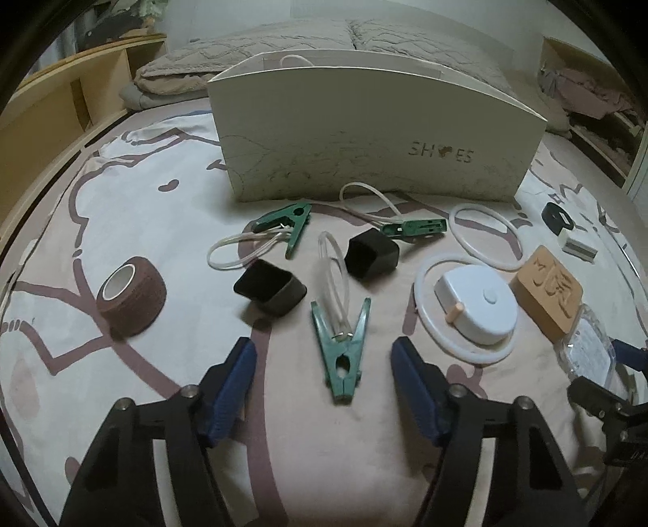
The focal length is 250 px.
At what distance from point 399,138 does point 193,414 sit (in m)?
0.208

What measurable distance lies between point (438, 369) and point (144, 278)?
15.3 centimetres

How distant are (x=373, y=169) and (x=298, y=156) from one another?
0.062m

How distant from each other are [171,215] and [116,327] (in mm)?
118

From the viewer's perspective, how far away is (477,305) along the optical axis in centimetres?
11.9

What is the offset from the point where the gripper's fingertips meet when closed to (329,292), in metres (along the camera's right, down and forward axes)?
(0.005, -0.027, 0.010)

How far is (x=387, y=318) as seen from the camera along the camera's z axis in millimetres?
131

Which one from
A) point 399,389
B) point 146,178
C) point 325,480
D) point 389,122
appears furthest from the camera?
point 146,178

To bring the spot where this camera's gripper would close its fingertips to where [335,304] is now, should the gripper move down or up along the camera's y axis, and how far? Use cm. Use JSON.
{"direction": "up", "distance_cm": 2.0}

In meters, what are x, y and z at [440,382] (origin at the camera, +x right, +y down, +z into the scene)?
(0.044, 0.039, 0.079)

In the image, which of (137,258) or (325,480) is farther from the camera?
(137,258)

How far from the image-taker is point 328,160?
7.06 inches

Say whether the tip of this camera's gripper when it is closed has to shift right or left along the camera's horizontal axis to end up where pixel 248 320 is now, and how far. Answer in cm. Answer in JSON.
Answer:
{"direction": "left", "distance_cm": 3.9}

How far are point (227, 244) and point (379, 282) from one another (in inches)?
4.18

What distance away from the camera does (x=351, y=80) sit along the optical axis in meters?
0.124

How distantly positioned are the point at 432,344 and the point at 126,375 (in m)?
0.171

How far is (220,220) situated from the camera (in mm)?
185

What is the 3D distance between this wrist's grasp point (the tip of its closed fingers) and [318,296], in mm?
26

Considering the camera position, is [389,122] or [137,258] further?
[389,122]

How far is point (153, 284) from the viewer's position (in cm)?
12.1

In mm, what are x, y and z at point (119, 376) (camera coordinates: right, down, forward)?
(-115, 56, 98)

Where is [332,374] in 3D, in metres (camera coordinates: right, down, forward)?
(0.005, 0.044, 0.107)

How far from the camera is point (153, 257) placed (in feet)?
0.515

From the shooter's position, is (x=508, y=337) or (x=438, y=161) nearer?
(x=508, y=337)

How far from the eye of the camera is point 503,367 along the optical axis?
0.108 metres

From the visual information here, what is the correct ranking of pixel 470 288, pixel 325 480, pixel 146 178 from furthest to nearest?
pixel 146 178 → pixel 470 288 → pixel 325 480

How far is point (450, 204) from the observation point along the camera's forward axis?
0.202 m
